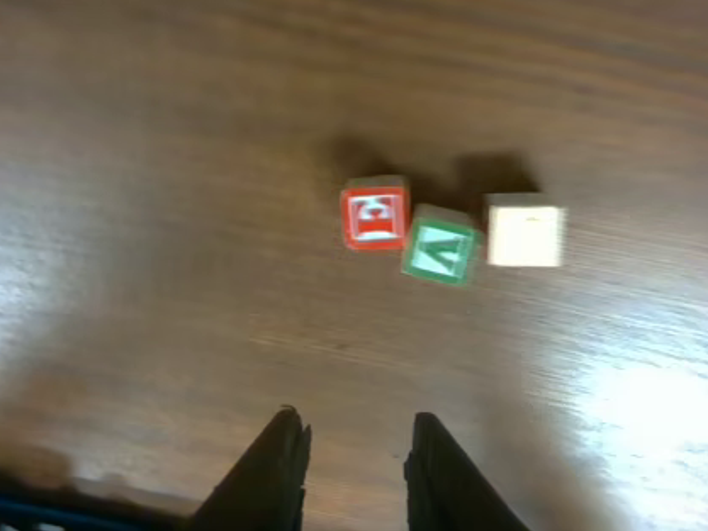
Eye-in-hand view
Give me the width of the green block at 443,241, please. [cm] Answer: about 3.1 centimetres
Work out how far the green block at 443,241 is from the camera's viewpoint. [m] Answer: about 0.262 metres
